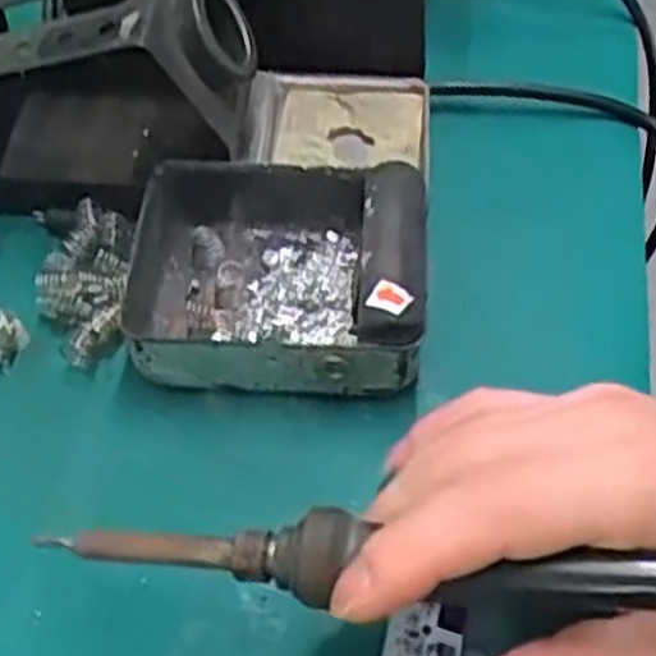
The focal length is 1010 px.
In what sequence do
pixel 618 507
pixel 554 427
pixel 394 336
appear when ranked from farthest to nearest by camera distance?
1. pixel 394 336
2. pixel 554 427
3. pixel 618 507

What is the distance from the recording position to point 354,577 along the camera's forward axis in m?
0.22

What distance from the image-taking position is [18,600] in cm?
27.4

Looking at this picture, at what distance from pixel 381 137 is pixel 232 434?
5.44 inches

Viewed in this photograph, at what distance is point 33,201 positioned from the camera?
1.195ft

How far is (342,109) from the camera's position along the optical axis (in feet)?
1.30

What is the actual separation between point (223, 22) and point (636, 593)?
0.24 meters

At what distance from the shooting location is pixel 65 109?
411mm

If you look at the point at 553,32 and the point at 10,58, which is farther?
the point at 553,32

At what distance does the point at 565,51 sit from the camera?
467 mm

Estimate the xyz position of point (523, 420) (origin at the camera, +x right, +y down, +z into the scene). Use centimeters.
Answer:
(5.0, 2.4, 25.6)

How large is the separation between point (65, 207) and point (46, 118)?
6.9cm

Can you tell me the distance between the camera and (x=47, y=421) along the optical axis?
1.031ft

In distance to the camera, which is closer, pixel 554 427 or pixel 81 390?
pixel 554 427

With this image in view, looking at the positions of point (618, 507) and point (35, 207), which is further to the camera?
point (35, 207)

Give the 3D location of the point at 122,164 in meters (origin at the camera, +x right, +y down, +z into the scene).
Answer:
(-0.080, -0.064, 0.404)

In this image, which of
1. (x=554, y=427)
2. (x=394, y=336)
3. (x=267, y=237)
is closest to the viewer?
(x=554, y=427)

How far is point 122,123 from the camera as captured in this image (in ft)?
1.33

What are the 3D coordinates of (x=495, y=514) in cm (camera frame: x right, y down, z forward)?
(3.6, 4.0, 21.6)

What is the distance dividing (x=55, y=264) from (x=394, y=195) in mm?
115

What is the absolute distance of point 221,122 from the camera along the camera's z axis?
0.34m

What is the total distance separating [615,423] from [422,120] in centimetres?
18.2

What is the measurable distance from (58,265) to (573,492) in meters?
0.20
